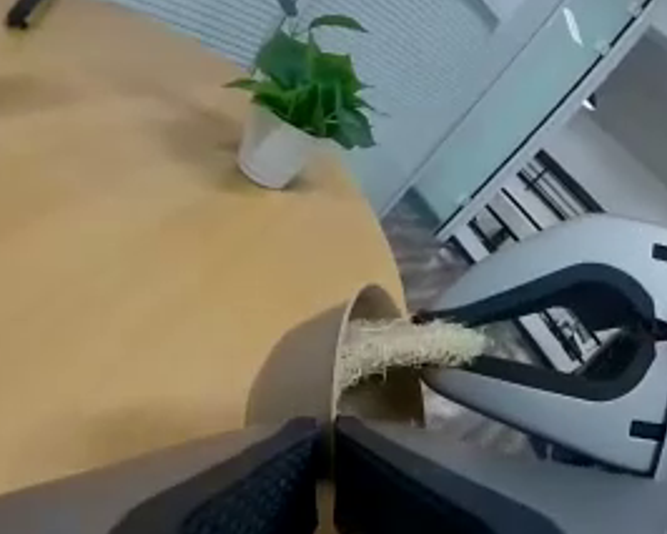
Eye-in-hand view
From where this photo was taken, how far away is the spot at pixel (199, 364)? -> 0.273 m
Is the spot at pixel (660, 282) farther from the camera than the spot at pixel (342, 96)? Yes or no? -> no
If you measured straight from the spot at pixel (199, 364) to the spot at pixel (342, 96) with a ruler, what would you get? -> 0.319 m
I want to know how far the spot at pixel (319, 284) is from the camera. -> 0.412 m
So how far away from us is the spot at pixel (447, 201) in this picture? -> 2.108 m
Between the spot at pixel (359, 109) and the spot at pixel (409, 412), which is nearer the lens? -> the spot at pixel (409, 412)
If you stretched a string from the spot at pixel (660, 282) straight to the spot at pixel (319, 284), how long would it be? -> 0.327 m
